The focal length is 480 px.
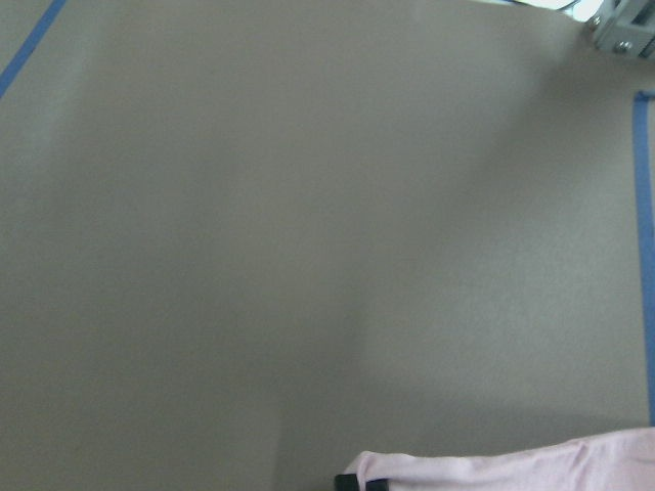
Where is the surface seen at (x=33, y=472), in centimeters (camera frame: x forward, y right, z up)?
(19.3, -12.0, -9.2)

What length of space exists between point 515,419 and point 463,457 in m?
0.033

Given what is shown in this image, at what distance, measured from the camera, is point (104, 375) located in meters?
0.215

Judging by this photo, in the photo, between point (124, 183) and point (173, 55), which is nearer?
point (124, 183)

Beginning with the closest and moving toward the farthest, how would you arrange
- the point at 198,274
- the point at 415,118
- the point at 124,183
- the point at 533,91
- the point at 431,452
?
the point at 431,452 → the point at 198,274 → the point at 124,183 → the point at 415,118 → the point at 533,91

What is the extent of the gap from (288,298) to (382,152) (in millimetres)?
119

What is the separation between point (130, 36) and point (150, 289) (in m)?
0.203

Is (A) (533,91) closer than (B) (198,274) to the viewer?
No

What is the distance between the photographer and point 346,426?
0.709 ft

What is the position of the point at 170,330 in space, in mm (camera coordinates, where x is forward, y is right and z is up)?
(229, -76, -40)

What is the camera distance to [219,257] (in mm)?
253

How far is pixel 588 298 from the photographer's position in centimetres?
26.4

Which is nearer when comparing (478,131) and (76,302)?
(76,302)

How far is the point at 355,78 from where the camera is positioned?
337 mm

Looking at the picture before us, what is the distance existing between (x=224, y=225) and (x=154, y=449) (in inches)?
4.62

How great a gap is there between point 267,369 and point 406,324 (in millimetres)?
74

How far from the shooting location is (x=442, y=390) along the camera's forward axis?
0.752ft

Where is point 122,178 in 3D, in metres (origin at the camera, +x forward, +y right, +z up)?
(0.273, -0.118, 0.040)

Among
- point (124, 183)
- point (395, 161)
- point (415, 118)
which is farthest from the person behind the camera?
point (415, 118)

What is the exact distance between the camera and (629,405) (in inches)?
9.25

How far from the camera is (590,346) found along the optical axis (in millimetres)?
249

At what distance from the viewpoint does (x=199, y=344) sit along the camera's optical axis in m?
0.227

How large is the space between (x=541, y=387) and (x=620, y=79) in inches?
10.39
